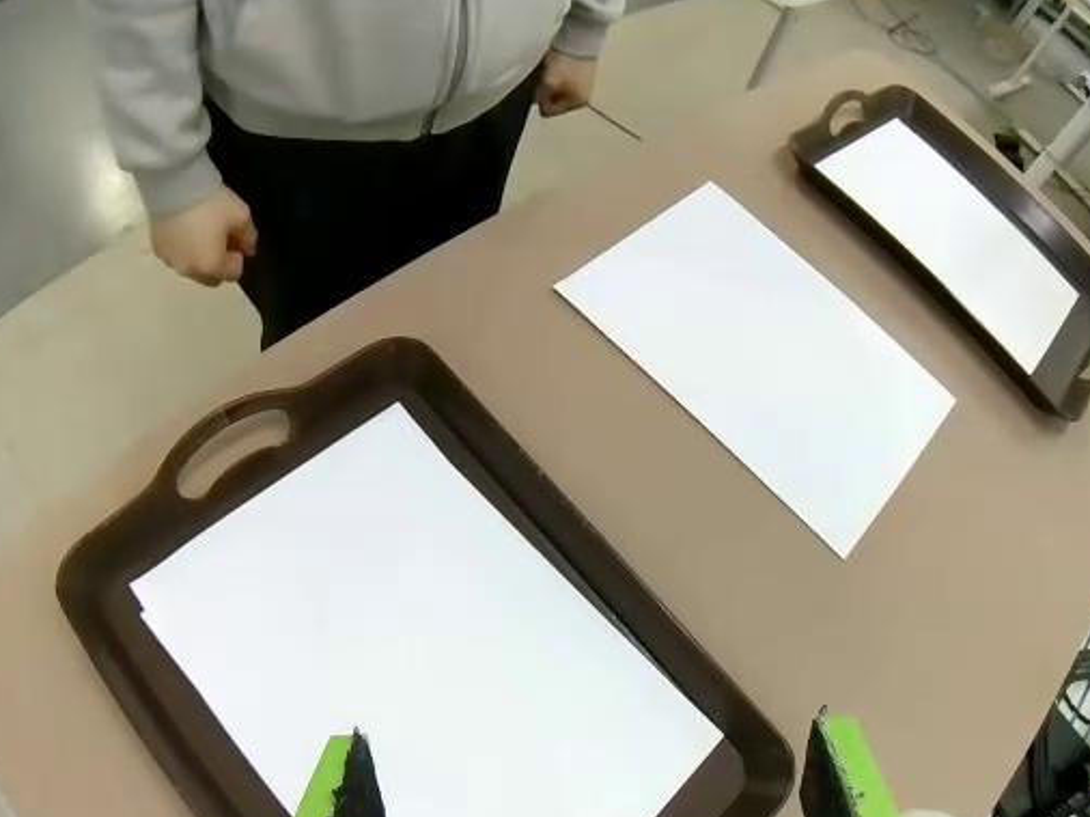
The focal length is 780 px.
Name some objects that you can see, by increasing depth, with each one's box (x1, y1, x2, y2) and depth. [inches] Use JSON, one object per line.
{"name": "white paper sheet", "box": [556, 183, 954, 558], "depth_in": 23.3}
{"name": "white paper sheet", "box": [819, 121, 1077, 373], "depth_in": 28.3}

